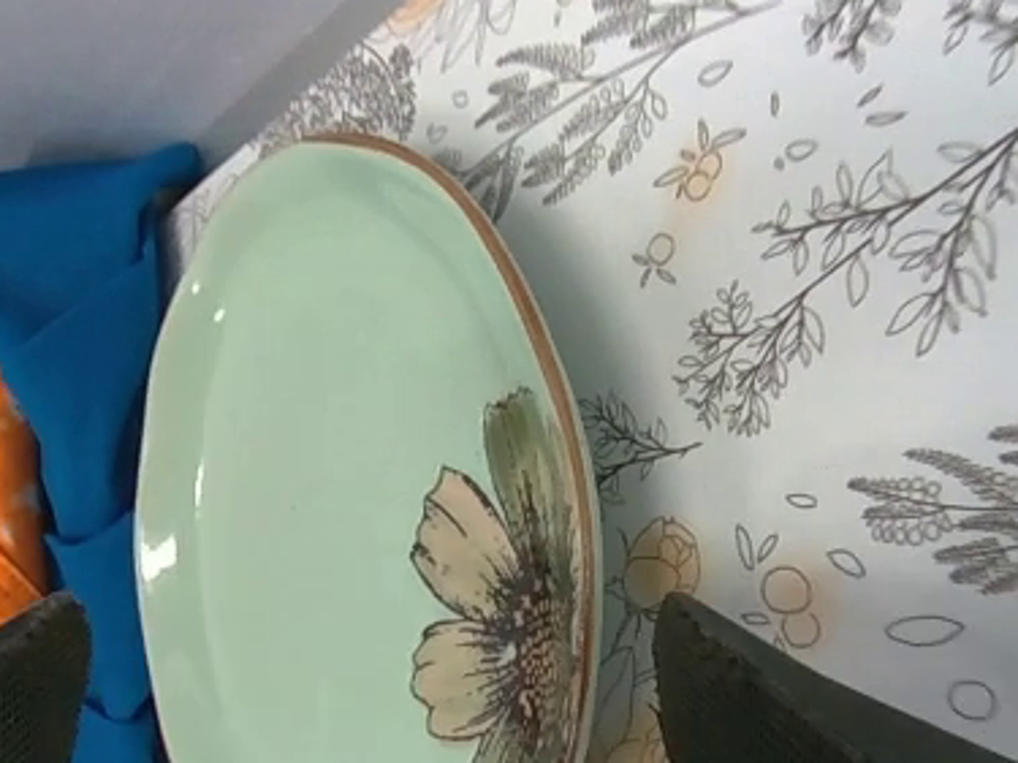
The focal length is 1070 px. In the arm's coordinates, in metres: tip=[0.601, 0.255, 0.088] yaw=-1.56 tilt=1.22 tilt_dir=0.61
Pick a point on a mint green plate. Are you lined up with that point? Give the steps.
Mint green plate: pixel (367, 538)
Where the gripper would land if lowered vertically: (603, 602)
Error right in the image ≈ -0.099 m
Error up in the image ≈ 0.007 m
Image right, in the arm's axes = (cos(yaw), sin(yaw)) = (cos(-1.56), sin(-1.56)) = (0.011, -1.000)
Image up, in the arm's axes = (-sin(yaw), cos(yaw)) = (1.000, 0.011)
Move = error right * image right + error up * image up = -0.099 * (0.011, -1.000) + 0.007 * (1.000, 0.011) = (0.006, 0.099) m
New position = tip + move = (0.601, 0.255) + (0.006, 0.099) = (0.607, 0.354) m
Distance to move = sqrt(0.006^2 + 0.099^2) = 0.099 m
Lined up (within 0.02 m)? 0.099 >= 0.02, so no
